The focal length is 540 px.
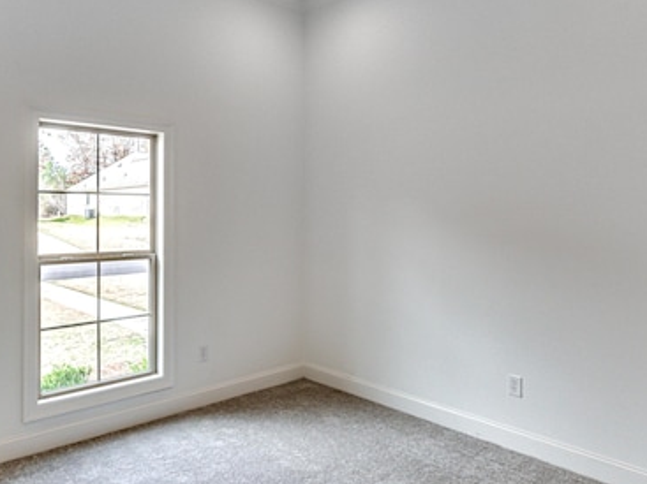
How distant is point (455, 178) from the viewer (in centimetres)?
349

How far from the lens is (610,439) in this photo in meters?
2.93

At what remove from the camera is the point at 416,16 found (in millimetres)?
3632

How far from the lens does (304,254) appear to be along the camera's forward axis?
442 centimetres

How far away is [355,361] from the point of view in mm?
4113

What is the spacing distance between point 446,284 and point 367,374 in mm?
960

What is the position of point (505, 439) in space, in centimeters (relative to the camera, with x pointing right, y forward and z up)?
(103, 331, -114)

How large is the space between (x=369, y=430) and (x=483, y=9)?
2660 millimetres

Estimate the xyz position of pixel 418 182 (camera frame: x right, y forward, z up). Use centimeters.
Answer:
(62, 368, 40)

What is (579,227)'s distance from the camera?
9.83ft

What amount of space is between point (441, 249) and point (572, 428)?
1208 millimetres

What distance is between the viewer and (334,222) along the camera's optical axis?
4.20 meters

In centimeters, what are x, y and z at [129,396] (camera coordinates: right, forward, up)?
(-124, 334, -98)

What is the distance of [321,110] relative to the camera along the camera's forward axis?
4238 mm

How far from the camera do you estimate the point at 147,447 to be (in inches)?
120

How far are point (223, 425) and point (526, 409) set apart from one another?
180 centimetres

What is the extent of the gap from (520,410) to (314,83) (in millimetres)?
2718

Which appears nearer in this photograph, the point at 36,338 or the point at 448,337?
the point at 36,338

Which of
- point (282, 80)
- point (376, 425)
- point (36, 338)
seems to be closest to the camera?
point (36, 338)

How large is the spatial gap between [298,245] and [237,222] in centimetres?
67

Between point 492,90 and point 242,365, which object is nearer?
point 492,90

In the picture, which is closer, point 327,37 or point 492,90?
point 492,90

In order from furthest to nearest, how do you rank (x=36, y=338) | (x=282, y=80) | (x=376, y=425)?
(x=282, y=80), (x=376, y=425), (x=36, y=338)
